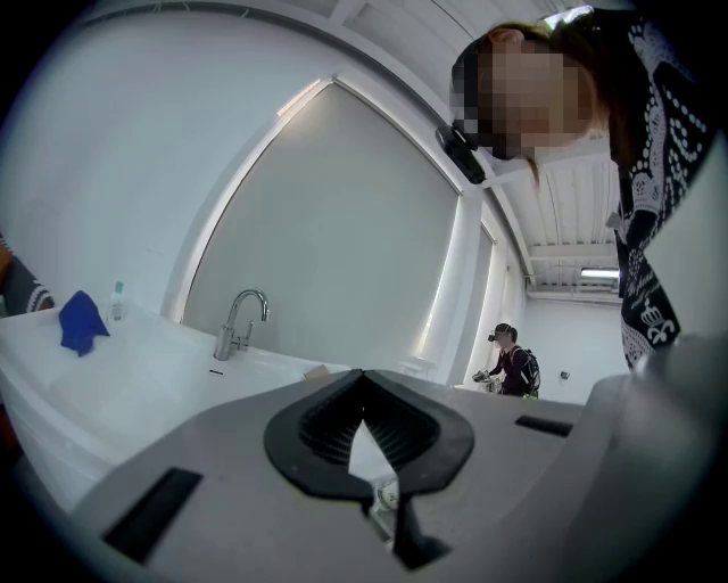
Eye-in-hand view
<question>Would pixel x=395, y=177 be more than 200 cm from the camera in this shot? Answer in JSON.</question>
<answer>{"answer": false}</answer>
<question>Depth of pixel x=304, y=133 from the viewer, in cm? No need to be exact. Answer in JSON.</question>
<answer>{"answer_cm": 76}</answer>
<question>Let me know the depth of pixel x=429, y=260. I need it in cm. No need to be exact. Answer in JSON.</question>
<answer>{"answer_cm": 135}</answer>
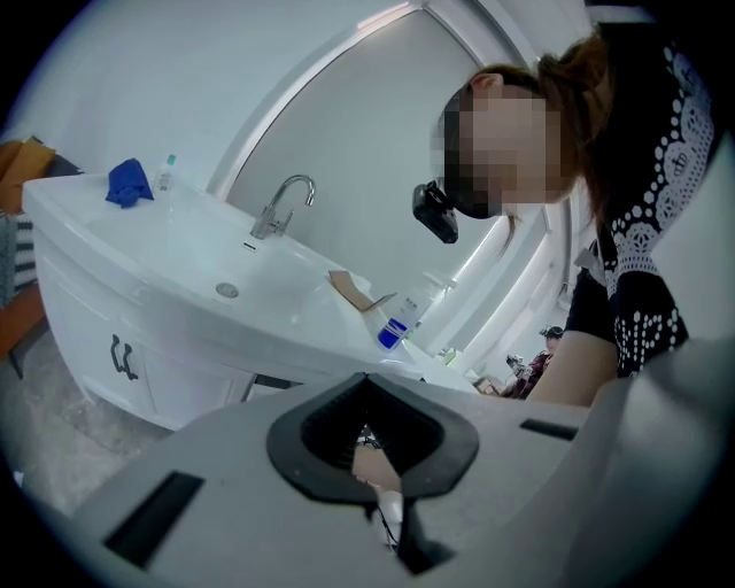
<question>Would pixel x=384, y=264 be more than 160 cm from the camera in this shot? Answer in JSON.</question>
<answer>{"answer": false}</answer>
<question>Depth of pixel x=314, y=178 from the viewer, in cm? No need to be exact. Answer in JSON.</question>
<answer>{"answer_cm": 70}</answer>
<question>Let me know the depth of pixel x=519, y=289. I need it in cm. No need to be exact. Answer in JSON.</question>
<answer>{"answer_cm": 179}</answer>
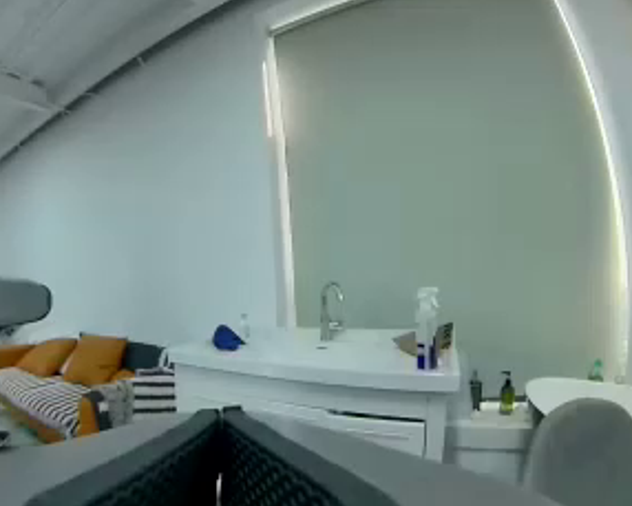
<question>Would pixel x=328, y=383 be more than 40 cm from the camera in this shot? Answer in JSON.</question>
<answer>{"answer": true}</answer>
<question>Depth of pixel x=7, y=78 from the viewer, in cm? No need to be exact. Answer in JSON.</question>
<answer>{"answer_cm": 185}</answer>
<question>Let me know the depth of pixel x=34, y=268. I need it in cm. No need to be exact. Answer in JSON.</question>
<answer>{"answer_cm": 244}</answer>
